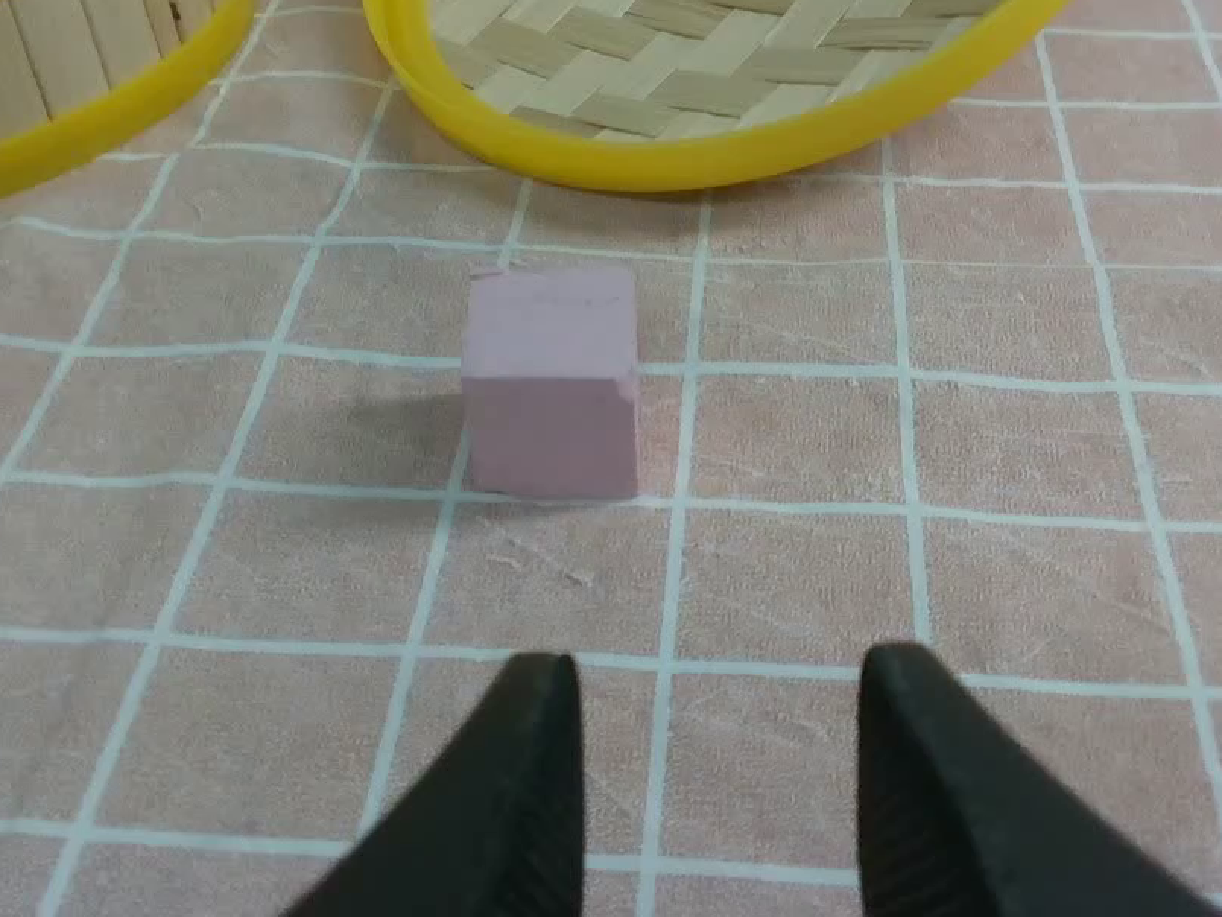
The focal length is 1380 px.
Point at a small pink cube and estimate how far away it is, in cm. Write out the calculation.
Pixel: (552, 318)
Edge pixels: (550, 271), (550, 498)
Span in pixels = 498 − 271 = 227 px
Actual span ≈ 4.7 cm
Depth = focal length × actual span / span in pixels = 1380 × 4.7 / 227 = 28.6 cm
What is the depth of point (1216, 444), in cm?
29.8
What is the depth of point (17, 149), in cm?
36.7
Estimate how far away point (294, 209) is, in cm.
36.6
